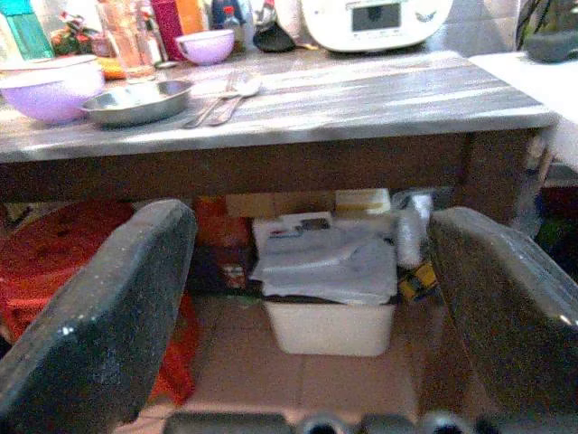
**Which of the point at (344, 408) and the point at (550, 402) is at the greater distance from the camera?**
the point at (344, 408)

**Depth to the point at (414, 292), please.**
100.2 cm

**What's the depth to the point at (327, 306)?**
87.5 cm

